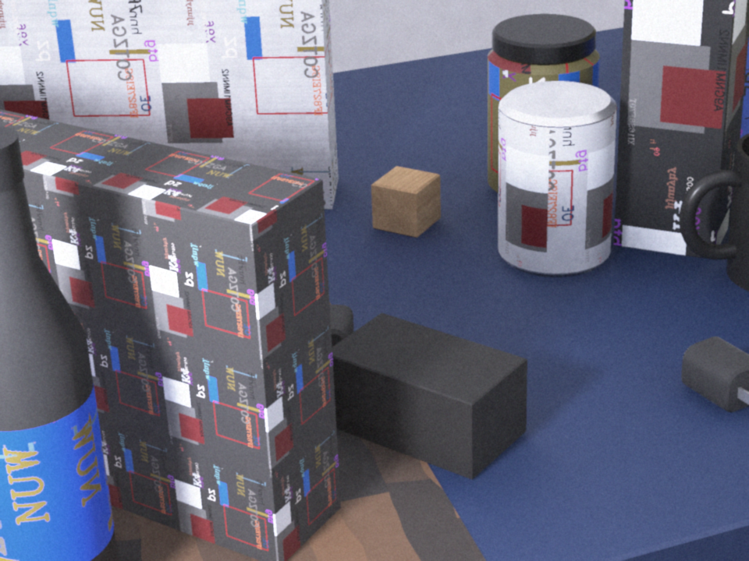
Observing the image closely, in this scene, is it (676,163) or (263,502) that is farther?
(676,163)

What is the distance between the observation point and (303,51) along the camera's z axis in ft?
3.30

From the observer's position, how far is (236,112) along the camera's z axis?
1.03 m

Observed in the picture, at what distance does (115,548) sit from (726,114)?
484mm

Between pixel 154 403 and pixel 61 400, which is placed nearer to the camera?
pixel 61 400

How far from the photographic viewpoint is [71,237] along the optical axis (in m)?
0.68

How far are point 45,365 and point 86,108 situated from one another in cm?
46.9

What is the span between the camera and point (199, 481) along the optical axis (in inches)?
27.73

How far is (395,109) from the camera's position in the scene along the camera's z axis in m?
1.23

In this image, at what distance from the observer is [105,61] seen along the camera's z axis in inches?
40.07

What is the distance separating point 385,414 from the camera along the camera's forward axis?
0.78 metres

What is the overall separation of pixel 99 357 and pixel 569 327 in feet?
1.03

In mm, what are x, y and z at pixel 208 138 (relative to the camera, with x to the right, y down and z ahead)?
(-117, -100, 1040)

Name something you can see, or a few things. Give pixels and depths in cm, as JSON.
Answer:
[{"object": "can", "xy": [555, 178], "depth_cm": 91.9}, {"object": "cube", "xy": [406, 201], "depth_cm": 100.4}]

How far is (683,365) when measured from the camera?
0.82 meters

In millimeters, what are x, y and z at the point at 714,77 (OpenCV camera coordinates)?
(210, -126, 915)

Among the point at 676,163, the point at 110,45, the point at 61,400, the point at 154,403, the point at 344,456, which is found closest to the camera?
the point at 61,400

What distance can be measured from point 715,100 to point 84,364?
474mm
